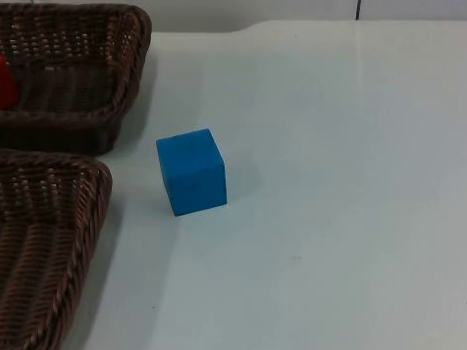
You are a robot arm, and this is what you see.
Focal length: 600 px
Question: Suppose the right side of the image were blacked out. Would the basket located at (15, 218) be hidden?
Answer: no

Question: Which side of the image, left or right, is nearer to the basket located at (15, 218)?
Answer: left

